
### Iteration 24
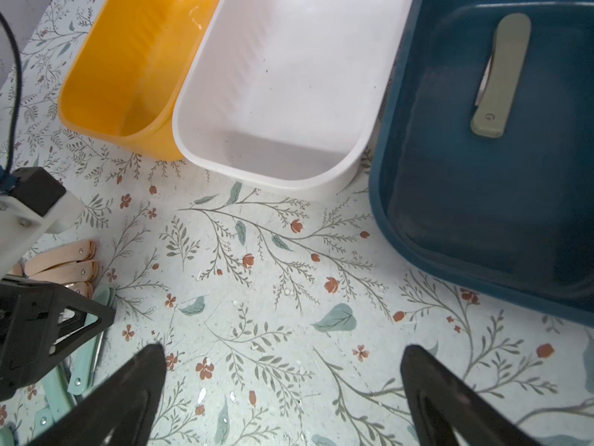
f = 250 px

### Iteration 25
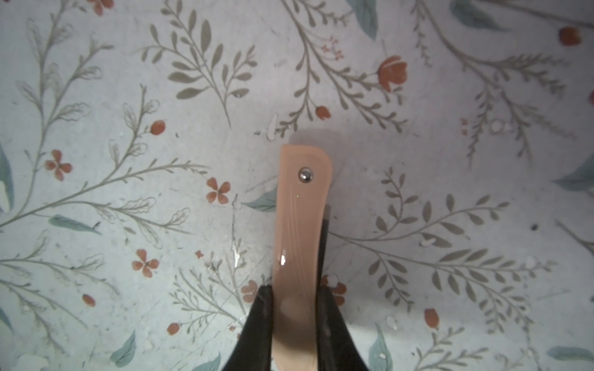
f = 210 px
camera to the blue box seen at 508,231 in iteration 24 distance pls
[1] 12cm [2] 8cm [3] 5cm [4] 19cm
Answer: 4
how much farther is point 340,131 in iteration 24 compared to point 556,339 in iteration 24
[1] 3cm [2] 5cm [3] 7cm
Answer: 3
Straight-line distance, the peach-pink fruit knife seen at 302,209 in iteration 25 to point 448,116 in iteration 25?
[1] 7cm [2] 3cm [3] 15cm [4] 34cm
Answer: 1
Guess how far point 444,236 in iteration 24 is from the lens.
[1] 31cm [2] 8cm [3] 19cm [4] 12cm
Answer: 3
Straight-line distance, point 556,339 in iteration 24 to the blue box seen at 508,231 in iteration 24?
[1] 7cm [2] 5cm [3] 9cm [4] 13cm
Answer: 1
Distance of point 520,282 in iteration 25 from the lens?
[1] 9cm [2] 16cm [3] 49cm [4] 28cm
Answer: 1
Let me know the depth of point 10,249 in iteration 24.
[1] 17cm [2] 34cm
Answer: 1
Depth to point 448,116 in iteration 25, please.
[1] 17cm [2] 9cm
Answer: 2
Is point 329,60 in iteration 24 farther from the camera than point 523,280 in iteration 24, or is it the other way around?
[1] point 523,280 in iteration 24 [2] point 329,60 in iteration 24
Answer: 2
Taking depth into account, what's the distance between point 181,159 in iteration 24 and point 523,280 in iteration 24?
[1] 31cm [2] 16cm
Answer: 1
